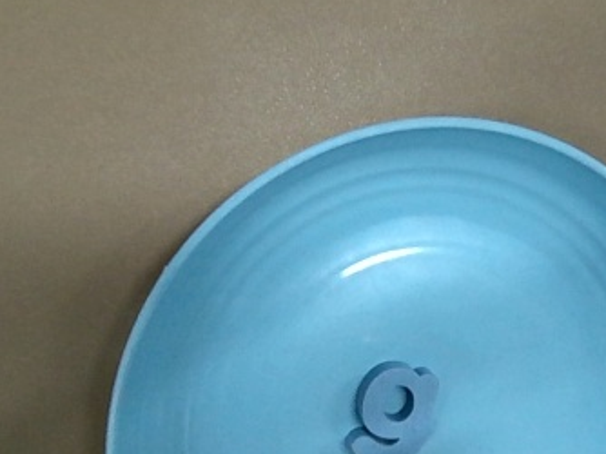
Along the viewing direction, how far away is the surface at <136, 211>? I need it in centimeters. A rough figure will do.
22 centimeters
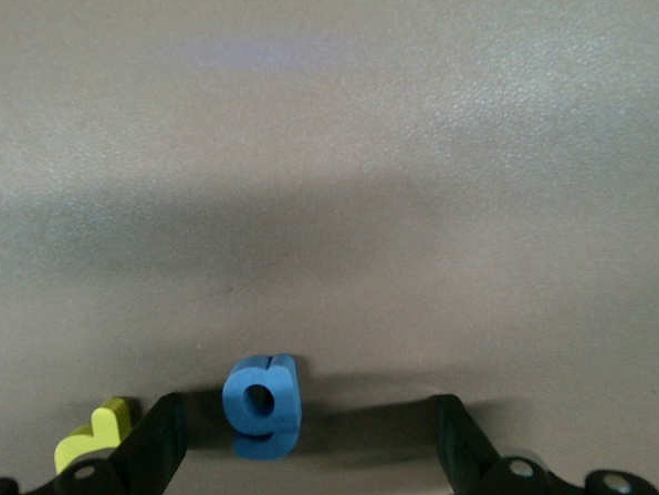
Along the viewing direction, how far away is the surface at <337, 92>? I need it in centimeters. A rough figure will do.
12 centimeters
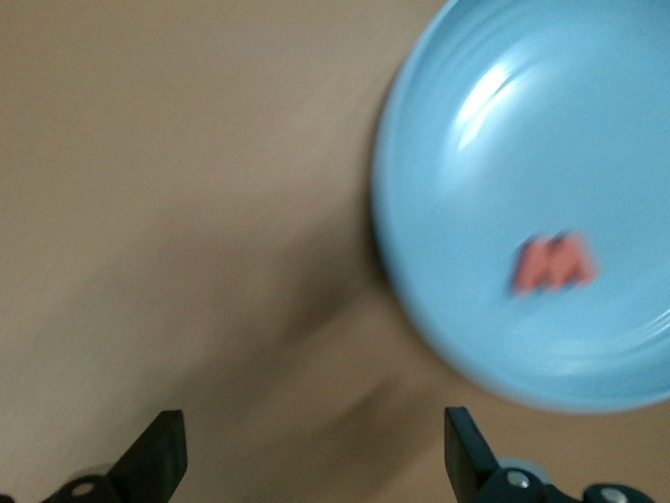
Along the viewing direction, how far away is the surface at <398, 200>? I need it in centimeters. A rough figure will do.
18 centimeters
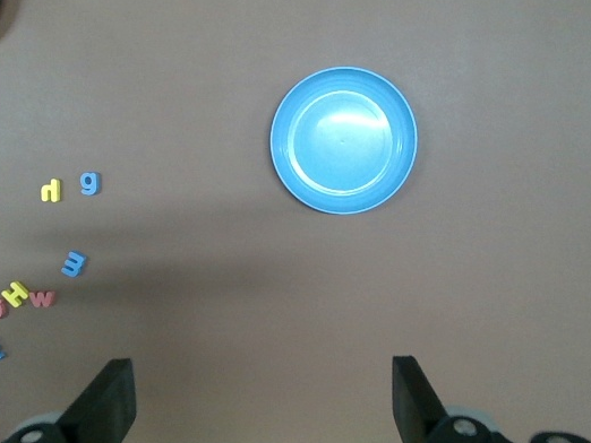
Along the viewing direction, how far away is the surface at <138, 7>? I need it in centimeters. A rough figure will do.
59 centimeters
